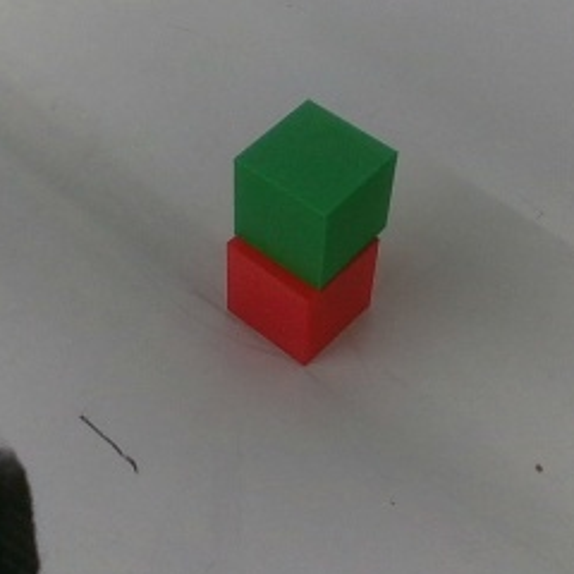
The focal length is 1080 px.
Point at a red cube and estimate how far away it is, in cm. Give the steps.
Position in the image: (295, 314)
Edges: (227, 299), (368, 301)
Apparent size = sqrt((368 - 227)**2 + (301 - 299)**2) = 141 px
Actual size ~ 6.7 cm
Depth = focal length * actual size / apparent size = 1080 * 6.7 / 141 = 51.3 cm
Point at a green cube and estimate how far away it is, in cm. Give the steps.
Position in the image: (316, 166)
Edges: (266, 255), (355, 127)
Apparent size = sqrt((355 - 266)**2 + (255 - 127)**2) = 156 px
Actual size ~ 6.7 cm
Depth = focal length * actual size / apparent size = 1080 * 6.7 / 156 = 46.4 cm
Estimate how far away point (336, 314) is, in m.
0.494
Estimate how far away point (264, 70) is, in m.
0.633
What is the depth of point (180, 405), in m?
0.482
